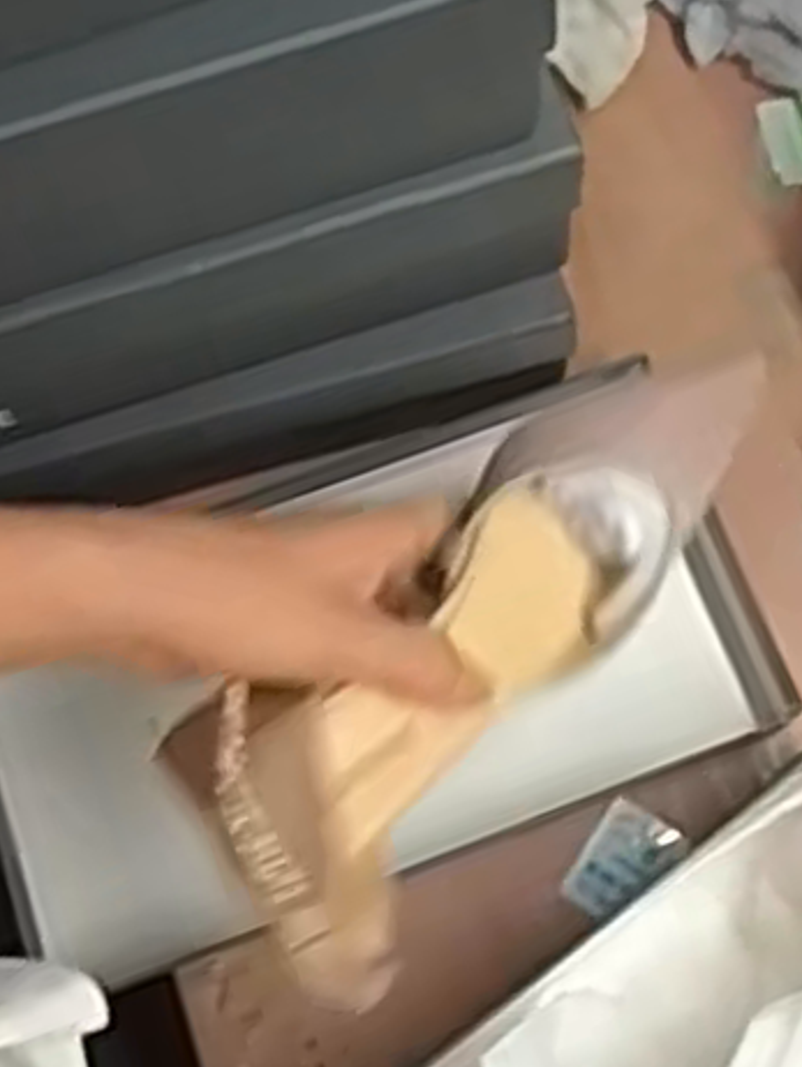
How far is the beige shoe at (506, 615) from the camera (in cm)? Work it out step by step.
Edge pixels: (746, 358), (311, 995)
Actual size across the view ~ 24.6 cm
Size in the image = sqrt((746 - 311)**2 + (995 - 358)**2) = 771 px
Focal length ~ 1560 px
Distance = focal length * actual size / size in the image = 1560 * 24.6 / 771 = 49.8 cm
